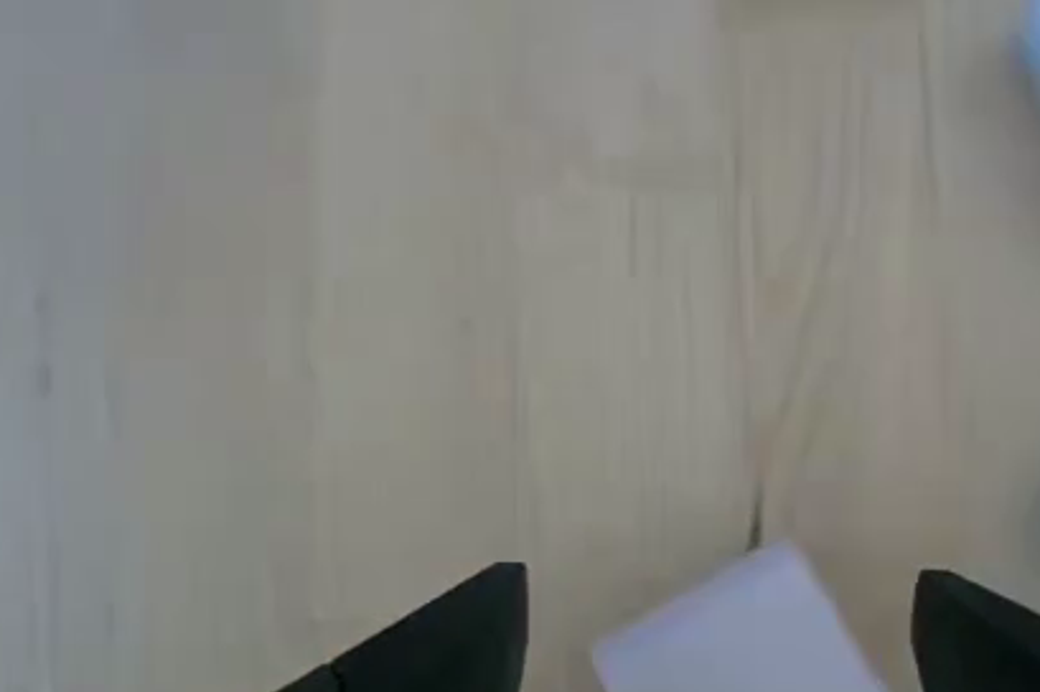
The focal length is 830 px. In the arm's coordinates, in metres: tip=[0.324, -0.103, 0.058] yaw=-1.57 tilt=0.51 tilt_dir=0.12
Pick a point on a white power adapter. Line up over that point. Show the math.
White power adapter: at (741, 690)
Spot straight below the gripper: (712, 598)
Offset right in the picture ~ 0.005 m
Offset up in the picture ~ -0.017 m
Picture right, in the arm's axes = (cos(yaw), sin(yaw)) = (cos(-1.57), sin(-1.57)) = (0.001, -1.000)
Picture up, in the arm's axes = (-sin(yaw), cos(yaw)) = (1.000, 0.001)
Move = offset right * picture right + offset up * picture up = 0.005 * (0.001, -1.000) + (-0.017) * (1.000, 0.001) = (-0.017, -0.005) m
Goal = tip + move = (0.324, -0.103) + (-0.017, -0.005) = (0.307, -0.108) m
Length of the move = sqrt((-0.017)**2 + (-0.005)**2) = 0.018 m
Lined up before the move (within 0.02 m)? 0.018 < 0.02, so yes
